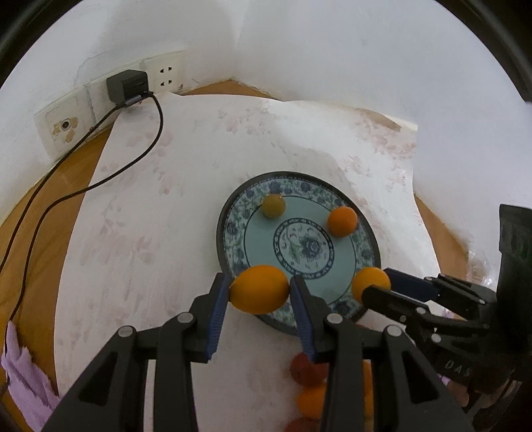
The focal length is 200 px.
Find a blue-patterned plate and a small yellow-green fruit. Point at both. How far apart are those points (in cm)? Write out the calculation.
Blue-patterned plate: pixel (296, 243), depth ~ 20.0 cm
Small yellow-green fruit: pixel (274, 204), depth ~ 19.4 cm
Offset across the image ~ 4.4 cm
Depth offset = 20.0 - 19.4 = 0.6 cm
Total distance = sqrt(offset across the image**2 + depth offset**2) = sqrt(4.4**2 + 0.6**2) = 4.4 cm
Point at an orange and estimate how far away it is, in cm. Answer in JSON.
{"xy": [342, 221], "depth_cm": 19.7}
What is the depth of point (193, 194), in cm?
20.7
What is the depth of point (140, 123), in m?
0.219
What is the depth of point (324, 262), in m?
0.196
